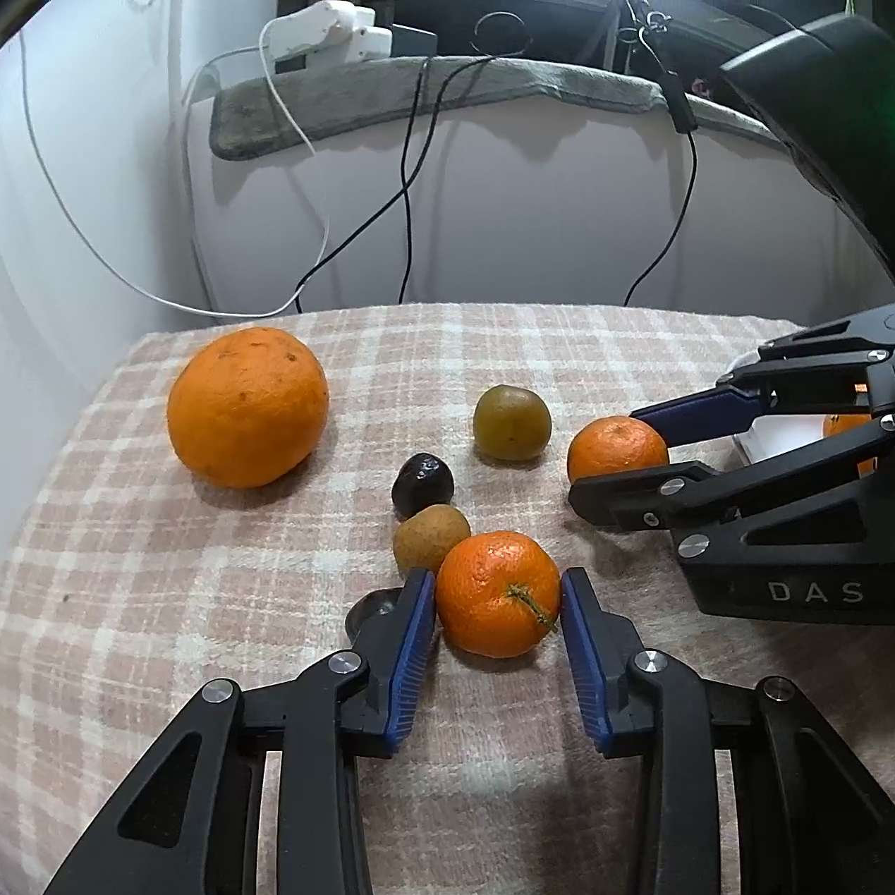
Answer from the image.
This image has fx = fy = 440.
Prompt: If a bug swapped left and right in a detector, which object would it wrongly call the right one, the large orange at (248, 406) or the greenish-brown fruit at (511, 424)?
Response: the large orange

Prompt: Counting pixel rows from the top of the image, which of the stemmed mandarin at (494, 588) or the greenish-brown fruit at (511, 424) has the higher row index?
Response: the stemmed mandarin

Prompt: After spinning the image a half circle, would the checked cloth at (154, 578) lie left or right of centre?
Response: right

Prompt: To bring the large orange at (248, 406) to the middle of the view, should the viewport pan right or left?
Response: left

